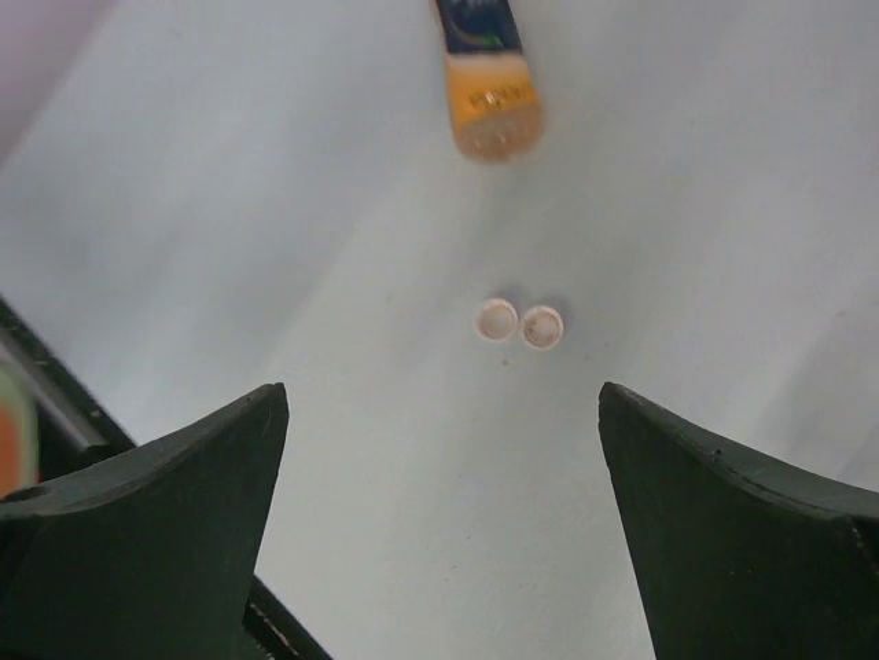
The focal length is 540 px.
> Could a parallel gripper set to 2.2 inches close around the white cap @ (541, 322)? (yes/no)
yes
> Camera-to-dark label range?
15.0 inches
